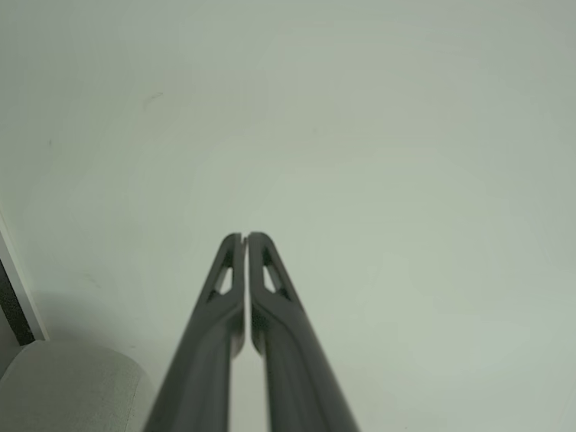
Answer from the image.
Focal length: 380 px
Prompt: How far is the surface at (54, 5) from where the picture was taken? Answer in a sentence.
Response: The surface at (54, 5) appears at a camera distance of 44.9 centimeters.

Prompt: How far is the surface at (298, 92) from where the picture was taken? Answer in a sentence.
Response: The surface at (298, 92) appears at a camera distance of 55.2 centimeters.

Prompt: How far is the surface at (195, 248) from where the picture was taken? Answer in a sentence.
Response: The surface at (195, 248) appears at a camera distance of 67.8 centimeters.

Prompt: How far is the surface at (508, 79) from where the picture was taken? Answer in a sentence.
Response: The surface at (508, 79) appears at a camera distance of 57.7 centimeters.

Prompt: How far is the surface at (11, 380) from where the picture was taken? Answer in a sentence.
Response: The surface at (11, 380) appears at a camera distance of 55.4 centimeters.

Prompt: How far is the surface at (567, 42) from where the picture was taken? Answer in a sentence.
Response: The surface at (567, 42) appears at a camera distance of 55.7 centimeters.

